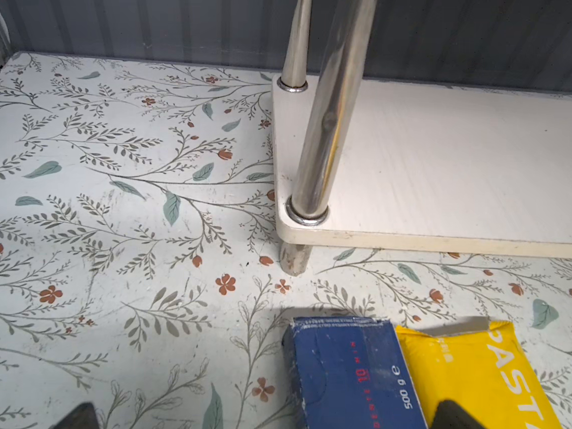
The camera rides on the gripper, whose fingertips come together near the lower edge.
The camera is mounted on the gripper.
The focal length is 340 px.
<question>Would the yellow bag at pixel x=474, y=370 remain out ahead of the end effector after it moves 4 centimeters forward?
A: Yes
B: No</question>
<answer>A</answer>
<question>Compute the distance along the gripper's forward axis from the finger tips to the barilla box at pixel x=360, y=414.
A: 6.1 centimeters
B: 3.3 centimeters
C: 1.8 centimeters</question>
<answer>A</answer>
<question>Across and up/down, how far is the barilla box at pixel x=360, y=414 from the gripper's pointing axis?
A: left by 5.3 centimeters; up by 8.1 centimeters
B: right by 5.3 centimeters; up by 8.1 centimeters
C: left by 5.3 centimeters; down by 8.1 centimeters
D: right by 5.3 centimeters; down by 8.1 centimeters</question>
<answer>D</answer>
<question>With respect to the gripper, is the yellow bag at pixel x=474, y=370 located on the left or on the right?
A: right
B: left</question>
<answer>A</answer>
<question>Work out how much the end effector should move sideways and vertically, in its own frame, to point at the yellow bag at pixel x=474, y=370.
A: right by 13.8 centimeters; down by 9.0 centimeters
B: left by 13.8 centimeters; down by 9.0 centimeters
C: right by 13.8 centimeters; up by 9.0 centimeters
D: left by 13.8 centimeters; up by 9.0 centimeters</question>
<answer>A</answer>
